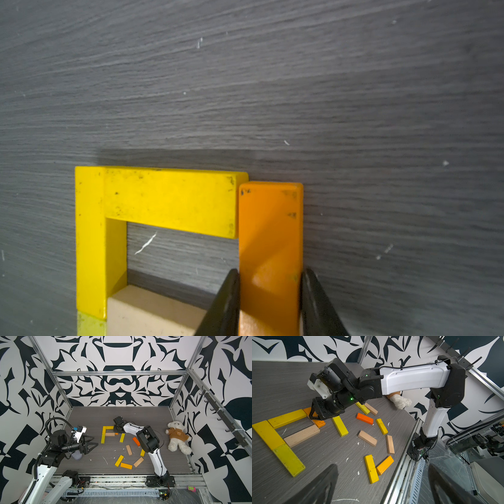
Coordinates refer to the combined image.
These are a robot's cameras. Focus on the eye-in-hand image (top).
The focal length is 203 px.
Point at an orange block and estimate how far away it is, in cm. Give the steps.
Position in the image: (270, 231)
Edge pixels: (239, 262), (302, 262)
Size in pixels = 302 - 239 = 63 px
Real size: about 2.7 cm
Depth = focal length * real size / size in pixels = 203 * 2.7 / 63 = 8.7 cm
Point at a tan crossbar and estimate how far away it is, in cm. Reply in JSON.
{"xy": [144, 313], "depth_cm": 11.7}
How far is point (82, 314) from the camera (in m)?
0.133
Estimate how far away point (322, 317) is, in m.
0.065
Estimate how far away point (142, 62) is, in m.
0.131
